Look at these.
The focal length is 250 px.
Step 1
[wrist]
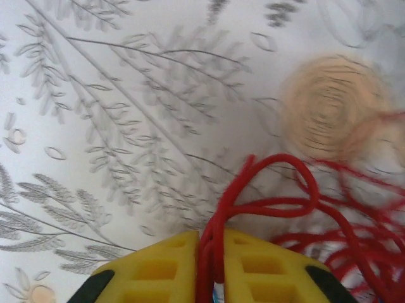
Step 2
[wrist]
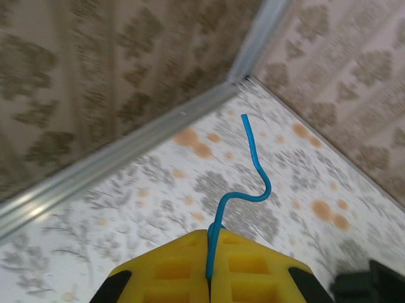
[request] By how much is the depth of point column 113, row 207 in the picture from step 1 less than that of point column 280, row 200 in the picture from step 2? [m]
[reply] 0.331 m
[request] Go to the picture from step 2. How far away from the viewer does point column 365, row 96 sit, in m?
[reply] 0.484 m
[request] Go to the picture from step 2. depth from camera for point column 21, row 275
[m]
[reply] 0.273 m
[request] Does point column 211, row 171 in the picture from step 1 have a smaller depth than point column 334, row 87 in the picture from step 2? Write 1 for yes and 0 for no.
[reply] 1
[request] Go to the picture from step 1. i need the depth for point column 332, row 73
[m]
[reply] 0.089 m
